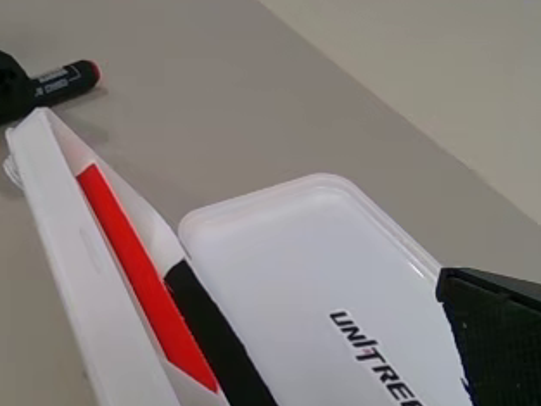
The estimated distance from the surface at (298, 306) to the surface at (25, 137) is 13.0 cm.
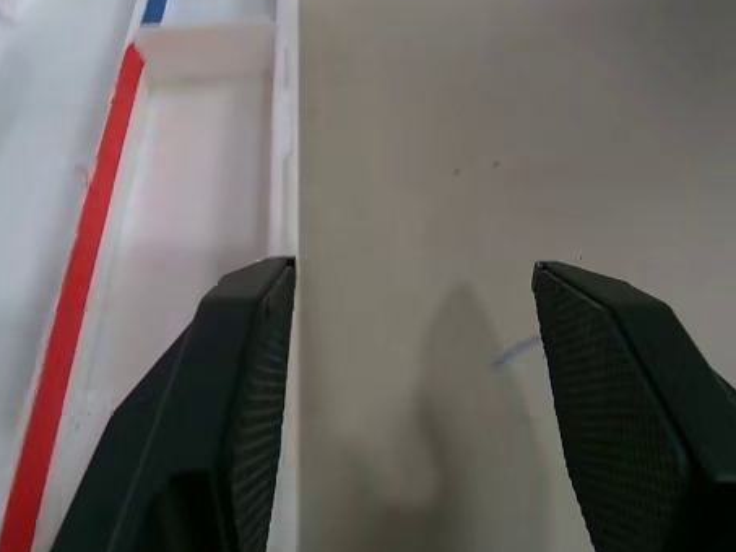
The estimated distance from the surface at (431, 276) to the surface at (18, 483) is 8.2 cm.
